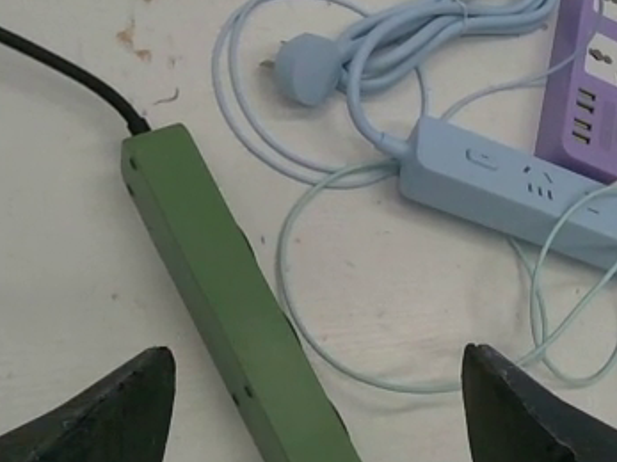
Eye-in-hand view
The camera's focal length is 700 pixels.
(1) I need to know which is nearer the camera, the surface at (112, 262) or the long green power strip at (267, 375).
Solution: long green power strip at (267, 375)
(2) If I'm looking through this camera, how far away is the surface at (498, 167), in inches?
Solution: 14.5
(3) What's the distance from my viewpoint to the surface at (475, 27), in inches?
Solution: 16.4
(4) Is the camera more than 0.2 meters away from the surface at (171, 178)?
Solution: Yes
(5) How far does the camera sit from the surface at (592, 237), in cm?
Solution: 36.9
